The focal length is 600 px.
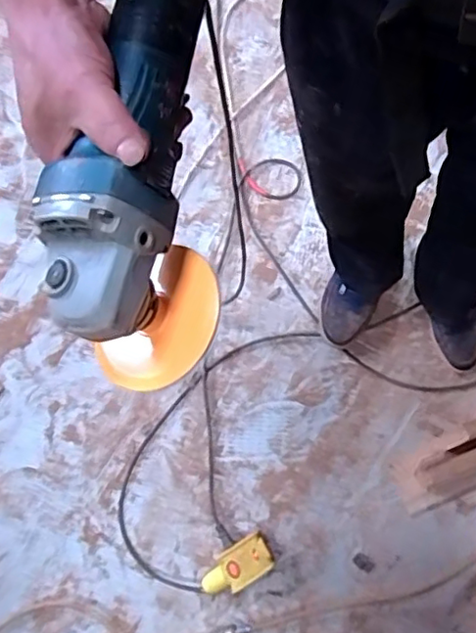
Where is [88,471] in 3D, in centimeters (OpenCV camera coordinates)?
(-26.6, 27.3, 118.1)

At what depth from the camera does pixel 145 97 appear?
35.3 cm

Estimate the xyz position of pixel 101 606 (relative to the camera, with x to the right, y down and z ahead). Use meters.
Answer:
(-0.224, 0.482, 1.118)

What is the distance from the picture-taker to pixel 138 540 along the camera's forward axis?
1.14 m

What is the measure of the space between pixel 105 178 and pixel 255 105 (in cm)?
106.9

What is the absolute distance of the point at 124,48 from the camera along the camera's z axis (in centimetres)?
36.3

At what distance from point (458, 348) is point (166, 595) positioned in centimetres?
67.3

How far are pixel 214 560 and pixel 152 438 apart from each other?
0.24 metres

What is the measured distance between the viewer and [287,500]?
112.5 centimetres

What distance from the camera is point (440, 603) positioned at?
1.04m

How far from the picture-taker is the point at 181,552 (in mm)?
1127

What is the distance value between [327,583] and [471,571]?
0.24m

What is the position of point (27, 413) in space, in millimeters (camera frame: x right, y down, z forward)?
(-389, 171, 1215)

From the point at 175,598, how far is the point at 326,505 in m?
0.30

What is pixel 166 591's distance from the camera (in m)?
1.11

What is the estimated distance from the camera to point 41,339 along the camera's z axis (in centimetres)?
124.7

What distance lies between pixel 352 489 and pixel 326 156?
0.69 m

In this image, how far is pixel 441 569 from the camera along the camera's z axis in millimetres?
1049
